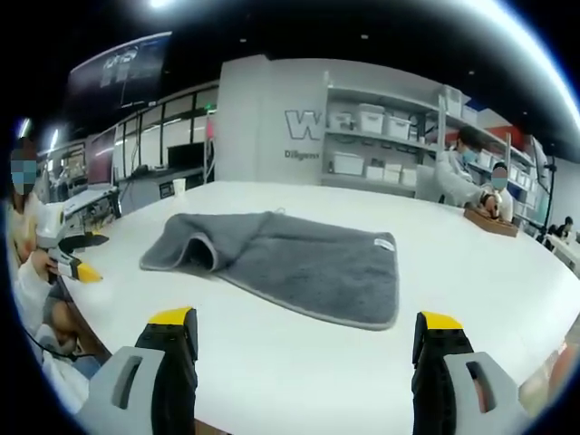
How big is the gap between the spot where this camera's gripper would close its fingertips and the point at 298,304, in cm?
14.1

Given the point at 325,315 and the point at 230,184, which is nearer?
the point at 325,315

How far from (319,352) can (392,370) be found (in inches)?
3.62

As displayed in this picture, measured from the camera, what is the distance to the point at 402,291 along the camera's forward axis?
288 millimetres

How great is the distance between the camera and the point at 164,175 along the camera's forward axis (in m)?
1.857

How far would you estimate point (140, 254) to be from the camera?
327 millimetres

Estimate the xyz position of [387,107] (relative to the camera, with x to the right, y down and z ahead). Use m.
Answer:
(1.269, -1.743, 2.206)

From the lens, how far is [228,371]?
0.150 metres

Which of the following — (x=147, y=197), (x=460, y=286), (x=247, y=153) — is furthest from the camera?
(x=247, y=153)

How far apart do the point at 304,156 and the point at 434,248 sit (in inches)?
99.24

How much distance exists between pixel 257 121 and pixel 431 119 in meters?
2.706

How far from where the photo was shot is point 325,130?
6.409ft

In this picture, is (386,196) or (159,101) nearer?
(386,196)

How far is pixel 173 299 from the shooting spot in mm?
234

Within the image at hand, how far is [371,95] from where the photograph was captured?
181.7 cm

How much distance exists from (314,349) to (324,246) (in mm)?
253

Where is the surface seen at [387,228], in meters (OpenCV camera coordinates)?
(0.274, 0.009, 0.564)

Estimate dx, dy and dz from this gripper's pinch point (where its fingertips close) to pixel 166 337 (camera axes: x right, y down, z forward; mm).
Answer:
(-83, 4, -58)

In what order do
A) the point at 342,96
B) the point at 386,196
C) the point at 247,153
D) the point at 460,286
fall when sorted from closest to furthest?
the point at 460,286 < the point at 386,196 < the point at 342,96 < the point at 247,153

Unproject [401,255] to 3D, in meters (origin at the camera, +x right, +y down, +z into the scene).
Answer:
(0.239, 0.069, 0.409)

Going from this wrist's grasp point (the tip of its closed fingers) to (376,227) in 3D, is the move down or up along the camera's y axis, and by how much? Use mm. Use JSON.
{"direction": "up", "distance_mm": 50}

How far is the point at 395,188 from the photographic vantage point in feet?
8.094

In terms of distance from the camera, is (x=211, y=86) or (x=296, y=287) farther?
(x=211, y=86)

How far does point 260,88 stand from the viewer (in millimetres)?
2275

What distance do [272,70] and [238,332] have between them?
3248mm

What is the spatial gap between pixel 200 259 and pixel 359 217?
515mm

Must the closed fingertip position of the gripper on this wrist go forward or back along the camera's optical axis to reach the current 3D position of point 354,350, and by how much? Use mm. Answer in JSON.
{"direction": "forward", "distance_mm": 60}
